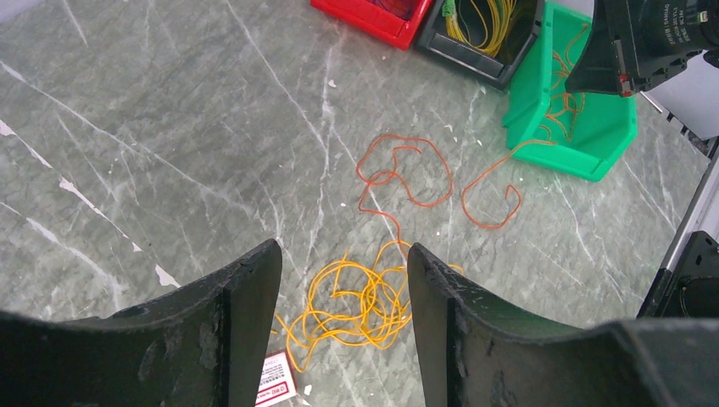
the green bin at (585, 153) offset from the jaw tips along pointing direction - 9.1 inches
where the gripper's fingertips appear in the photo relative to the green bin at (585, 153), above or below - below
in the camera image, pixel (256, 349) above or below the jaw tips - below
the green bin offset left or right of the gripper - right: 10.4 inches
